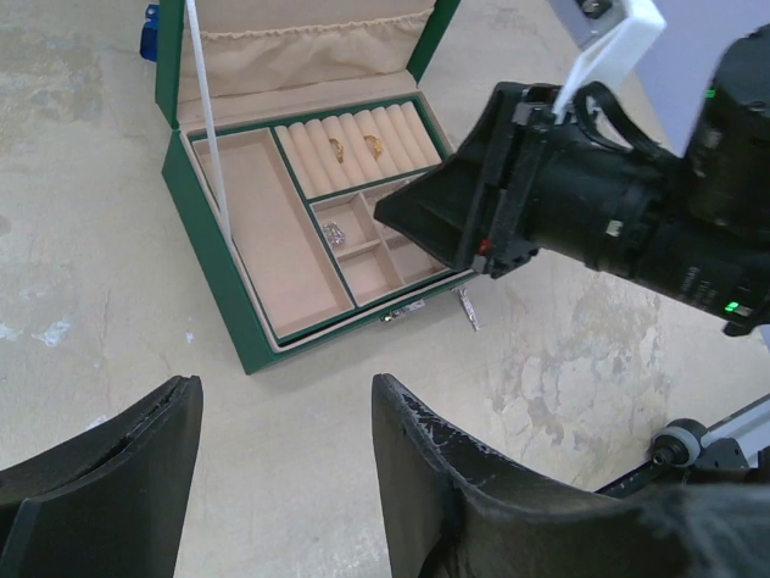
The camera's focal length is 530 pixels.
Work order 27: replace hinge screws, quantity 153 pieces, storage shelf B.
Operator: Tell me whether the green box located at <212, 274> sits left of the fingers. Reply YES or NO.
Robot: YES.
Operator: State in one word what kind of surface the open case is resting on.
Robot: Floor
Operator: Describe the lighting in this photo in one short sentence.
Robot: The scene is evenly lit with soft, diffuse light.
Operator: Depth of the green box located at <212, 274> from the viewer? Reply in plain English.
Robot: Depth: 37.7 cm.
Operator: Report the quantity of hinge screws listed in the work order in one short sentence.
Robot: The work order lists 153 pieces.
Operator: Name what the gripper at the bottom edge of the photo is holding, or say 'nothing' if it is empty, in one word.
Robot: Nothing
